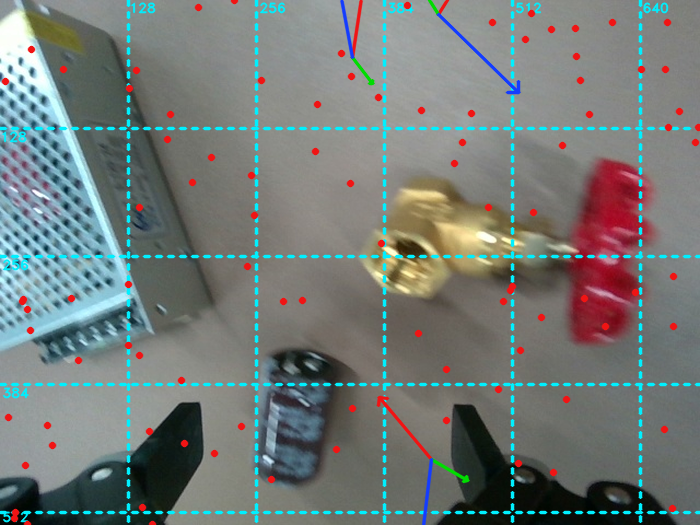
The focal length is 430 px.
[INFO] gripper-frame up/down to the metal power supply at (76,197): up 8.9 cm
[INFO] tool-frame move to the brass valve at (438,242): right 3.5 cm, up 7.3 cm and back 3.2 cm
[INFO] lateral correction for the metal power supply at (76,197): left
